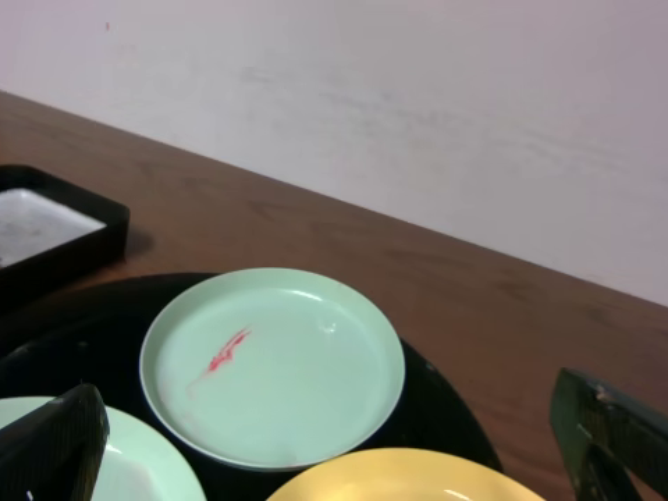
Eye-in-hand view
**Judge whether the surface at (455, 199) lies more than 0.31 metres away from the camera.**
Yes

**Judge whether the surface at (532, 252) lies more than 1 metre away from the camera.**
No

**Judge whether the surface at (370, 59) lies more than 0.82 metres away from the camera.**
No

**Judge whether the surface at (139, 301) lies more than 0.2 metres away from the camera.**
Yes

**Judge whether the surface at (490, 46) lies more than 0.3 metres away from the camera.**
Yes

